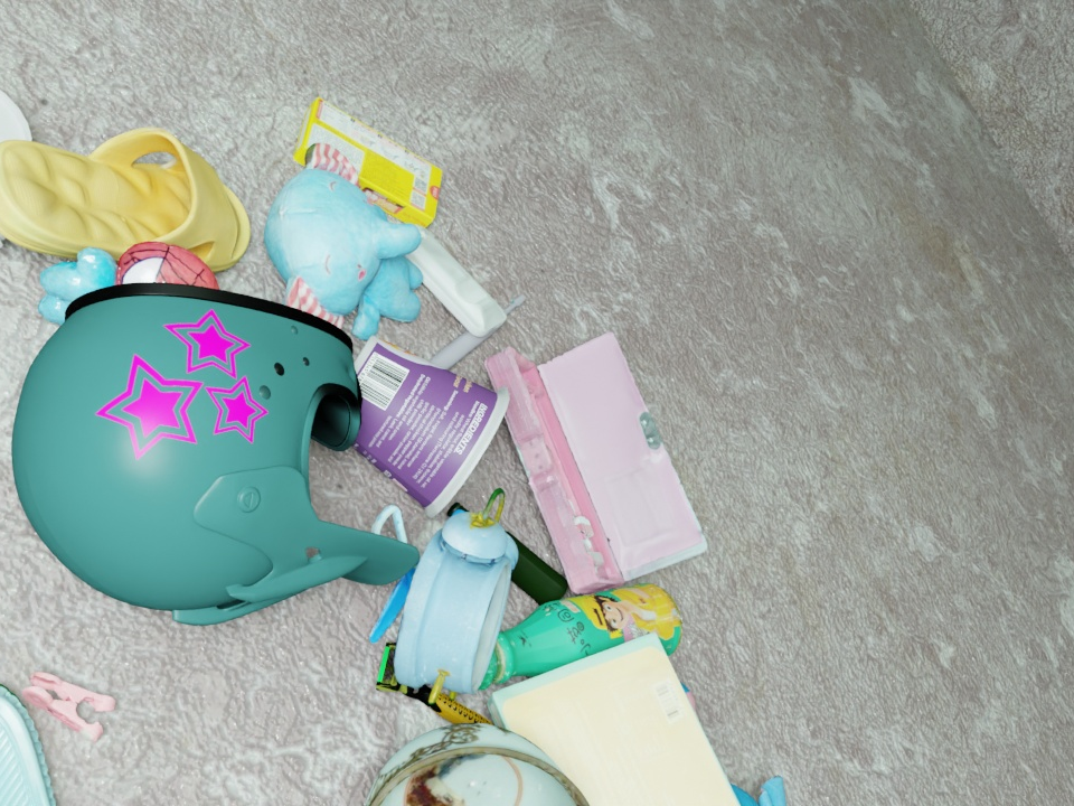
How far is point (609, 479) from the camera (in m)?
0.883
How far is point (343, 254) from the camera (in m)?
0.850
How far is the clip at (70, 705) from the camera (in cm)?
63.7
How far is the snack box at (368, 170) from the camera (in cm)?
102.2
